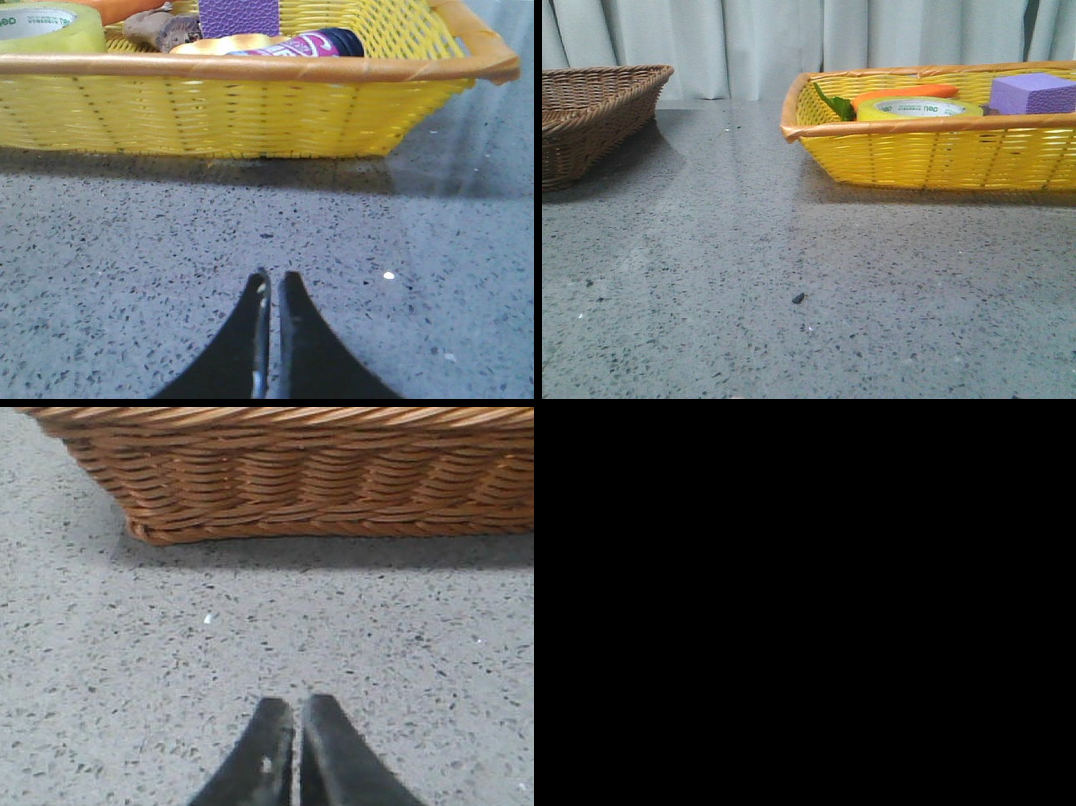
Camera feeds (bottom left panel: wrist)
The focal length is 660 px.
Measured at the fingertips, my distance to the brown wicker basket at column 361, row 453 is 12.6 cm.
